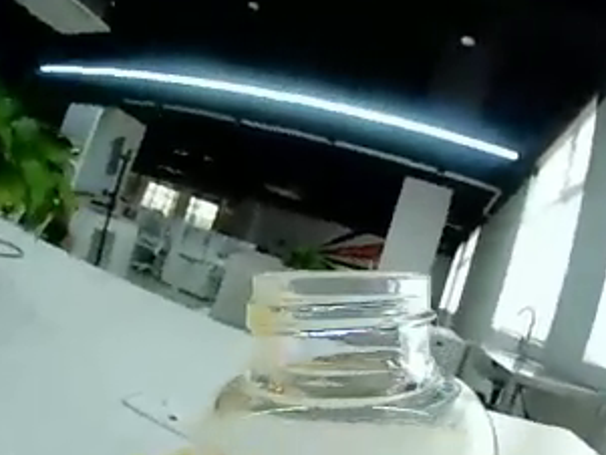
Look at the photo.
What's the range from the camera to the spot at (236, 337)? 0.903 m
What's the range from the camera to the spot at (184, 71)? 4.455 m
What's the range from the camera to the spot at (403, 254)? 4.796 m
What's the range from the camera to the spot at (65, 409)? 0.342 m
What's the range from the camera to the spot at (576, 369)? 1.716 m
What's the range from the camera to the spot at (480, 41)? 2.846 m
